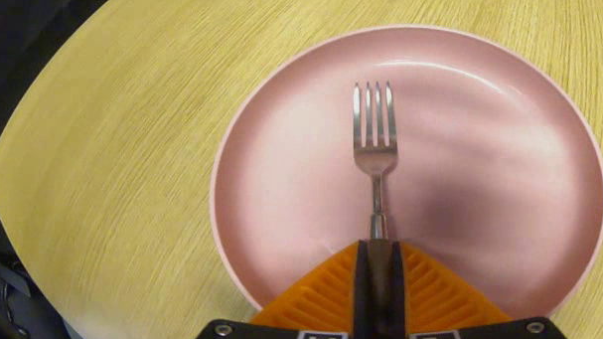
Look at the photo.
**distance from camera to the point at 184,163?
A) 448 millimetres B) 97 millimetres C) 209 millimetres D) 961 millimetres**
C

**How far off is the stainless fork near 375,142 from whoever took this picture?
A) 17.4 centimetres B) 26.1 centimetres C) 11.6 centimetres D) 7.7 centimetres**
A

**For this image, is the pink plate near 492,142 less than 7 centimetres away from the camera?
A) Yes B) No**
B

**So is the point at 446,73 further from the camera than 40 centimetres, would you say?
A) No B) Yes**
A

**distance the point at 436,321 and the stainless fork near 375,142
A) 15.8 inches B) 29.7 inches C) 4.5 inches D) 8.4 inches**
C

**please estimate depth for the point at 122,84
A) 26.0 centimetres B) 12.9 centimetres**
A

